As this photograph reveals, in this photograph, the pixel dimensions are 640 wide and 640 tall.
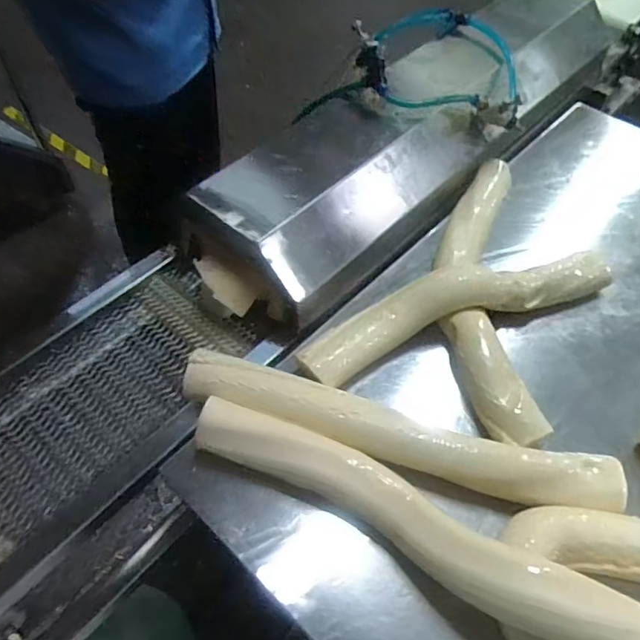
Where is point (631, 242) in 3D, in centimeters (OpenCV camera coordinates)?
(39.3, -9.8, 66.4)

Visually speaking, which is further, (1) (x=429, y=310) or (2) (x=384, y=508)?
(1) (x=429, y=310)

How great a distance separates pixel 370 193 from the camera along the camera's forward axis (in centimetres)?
57.5

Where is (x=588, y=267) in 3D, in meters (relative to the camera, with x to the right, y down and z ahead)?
(0.288, -0.056, 0.566)

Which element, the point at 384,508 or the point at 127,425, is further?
the point at 127,425

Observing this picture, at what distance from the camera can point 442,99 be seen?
0.652m

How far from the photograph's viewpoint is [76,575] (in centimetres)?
50.6

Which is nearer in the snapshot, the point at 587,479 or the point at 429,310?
the point at 587,479

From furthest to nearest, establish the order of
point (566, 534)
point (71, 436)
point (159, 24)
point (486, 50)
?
point (159, 24) → point (486, 50) → point (71, 436) → point (566, 534)

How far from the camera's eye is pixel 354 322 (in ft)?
1.707

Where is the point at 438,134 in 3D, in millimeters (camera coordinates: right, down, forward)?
(143, -224, 636)

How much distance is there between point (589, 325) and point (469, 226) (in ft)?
0.565

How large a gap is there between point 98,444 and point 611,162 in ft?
2.507

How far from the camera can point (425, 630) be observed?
0.408 m

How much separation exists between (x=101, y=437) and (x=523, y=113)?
0.658 meters

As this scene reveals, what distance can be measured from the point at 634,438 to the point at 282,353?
346 millimetres

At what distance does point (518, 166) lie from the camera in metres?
0.745

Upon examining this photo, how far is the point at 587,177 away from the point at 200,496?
66.1cm

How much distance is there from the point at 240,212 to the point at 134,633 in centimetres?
44.4

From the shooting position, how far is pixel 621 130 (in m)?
0.809

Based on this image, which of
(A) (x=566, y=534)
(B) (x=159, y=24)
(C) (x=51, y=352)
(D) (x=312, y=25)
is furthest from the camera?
(D) (x=312, y=25)

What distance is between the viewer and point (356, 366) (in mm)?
529

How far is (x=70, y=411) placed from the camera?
0.534 metres
